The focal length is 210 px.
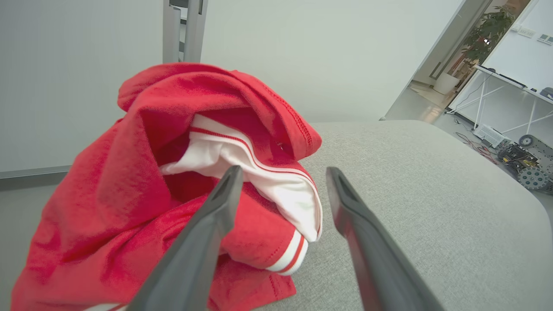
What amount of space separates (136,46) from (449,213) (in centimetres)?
66.3

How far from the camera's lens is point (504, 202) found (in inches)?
17.59

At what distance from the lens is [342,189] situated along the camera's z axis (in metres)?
0.09

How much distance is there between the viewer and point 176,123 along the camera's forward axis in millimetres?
117

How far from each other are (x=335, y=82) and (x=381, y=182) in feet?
1.74

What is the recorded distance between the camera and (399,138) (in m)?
0.55

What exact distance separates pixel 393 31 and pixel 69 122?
1.00 metres

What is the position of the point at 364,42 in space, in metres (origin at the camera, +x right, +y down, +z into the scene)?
(0.300, -0.379, 0.712)

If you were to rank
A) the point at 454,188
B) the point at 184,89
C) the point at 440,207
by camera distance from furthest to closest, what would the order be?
the point at 454,188 → the point at 440,207 → the point at 184,89

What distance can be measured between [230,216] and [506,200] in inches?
25.96

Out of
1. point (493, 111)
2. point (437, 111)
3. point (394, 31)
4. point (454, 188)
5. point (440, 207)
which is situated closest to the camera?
point (440, 207)

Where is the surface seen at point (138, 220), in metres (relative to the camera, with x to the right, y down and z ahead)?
(-0.086, 0.041, 0.129)

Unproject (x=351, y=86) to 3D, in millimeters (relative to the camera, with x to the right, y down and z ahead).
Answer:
(299, -270, 835)

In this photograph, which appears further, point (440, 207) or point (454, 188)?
point (454, 188)

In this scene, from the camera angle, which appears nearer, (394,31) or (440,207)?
(440,207)

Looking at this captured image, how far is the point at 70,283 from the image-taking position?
0.11 m

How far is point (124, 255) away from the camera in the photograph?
0.12 metres

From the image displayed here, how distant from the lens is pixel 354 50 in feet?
2.36

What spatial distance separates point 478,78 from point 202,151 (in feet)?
13.08

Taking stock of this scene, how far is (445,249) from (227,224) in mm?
318

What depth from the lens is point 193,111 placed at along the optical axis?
4.54 inches

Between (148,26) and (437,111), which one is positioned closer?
(148,26)

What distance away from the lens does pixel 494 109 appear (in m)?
2.59
